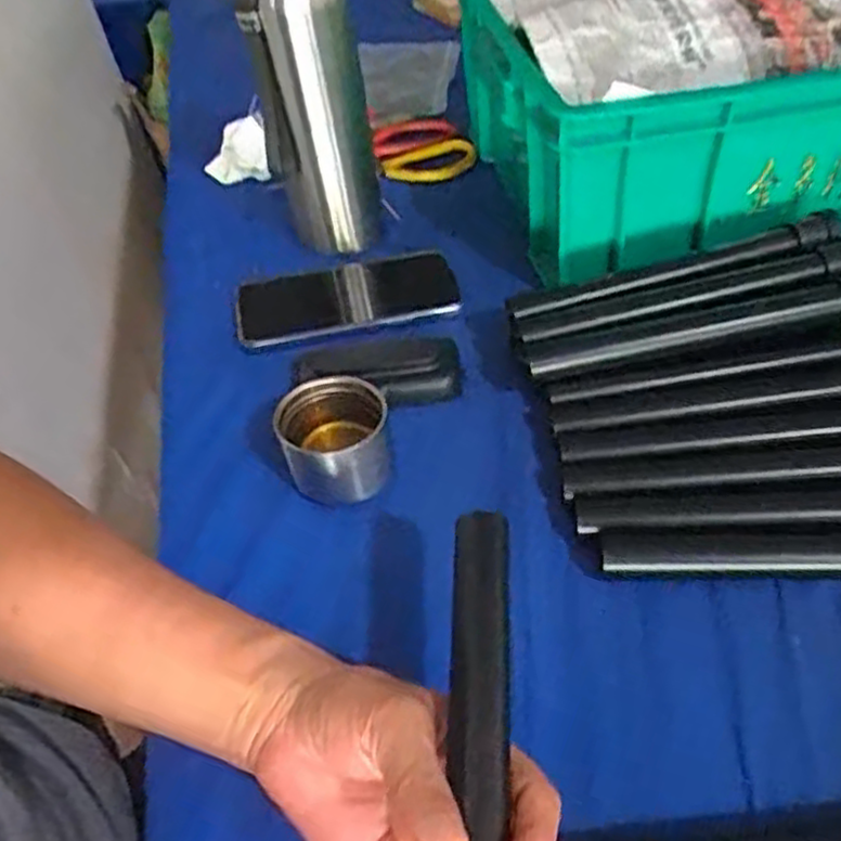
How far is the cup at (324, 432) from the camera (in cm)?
44.9
